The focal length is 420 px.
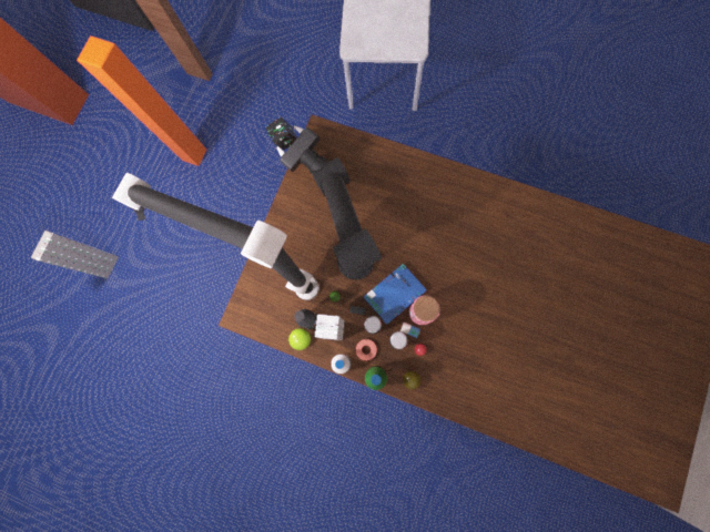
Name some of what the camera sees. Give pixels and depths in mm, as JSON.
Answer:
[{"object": "box", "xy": [281, 133], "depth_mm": 1478}, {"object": "book", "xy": [395, 294], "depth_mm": 1470}, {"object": "bottle", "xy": [376, 377], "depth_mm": 1248}]

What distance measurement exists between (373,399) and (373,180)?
3.947 ft

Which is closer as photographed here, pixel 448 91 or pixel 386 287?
pixel 386 287

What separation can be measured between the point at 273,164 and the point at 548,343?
1.79m

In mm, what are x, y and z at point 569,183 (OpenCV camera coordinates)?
(1212, -467, 2374)

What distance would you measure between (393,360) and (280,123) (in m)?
0.92

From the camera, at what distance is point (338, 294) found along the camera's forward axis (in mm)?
1478

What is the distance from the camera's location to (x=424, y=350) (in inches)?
55.79

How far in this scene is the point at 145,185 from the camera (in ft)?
3.46

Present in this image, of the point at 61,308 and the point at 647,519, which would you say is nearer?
the point at 647,519

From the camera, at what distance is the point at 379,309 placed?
4.799ft

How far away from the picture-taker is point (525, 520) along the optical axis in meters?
2.06

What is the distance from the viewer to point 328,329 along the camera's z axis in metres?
1.29

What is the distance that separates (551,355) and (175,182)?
2.21 m

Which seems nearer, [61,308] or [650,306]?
[650,306]

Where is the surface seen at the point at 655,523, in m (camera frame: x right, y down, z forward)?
(1.443, 1.240, 2.022)

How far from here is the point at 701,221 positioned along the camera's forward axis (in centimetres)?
228.9

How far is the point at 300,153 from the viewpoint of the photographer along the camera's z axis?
1505 mm
